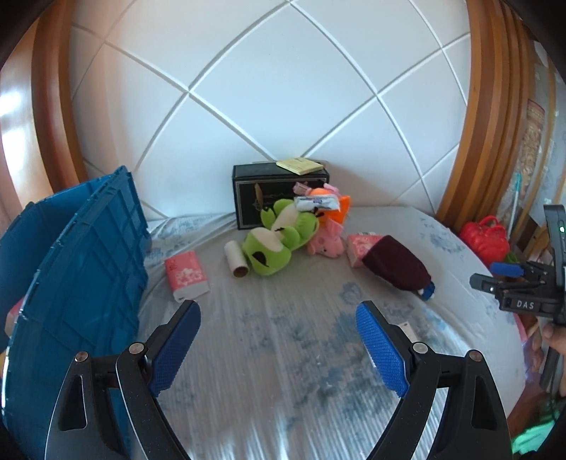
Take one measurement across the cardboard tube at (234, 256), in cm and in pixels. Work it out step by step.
True span ≈ 10.4 cm
Opposite edges: (229, 241), (242, 277)
Apparent span = √((242 - 229)² + (277 - 241)²) = 38 px
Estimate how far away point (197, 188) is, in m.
0.714
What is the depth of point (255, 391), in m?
0.333
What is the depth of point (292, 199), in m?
0.639
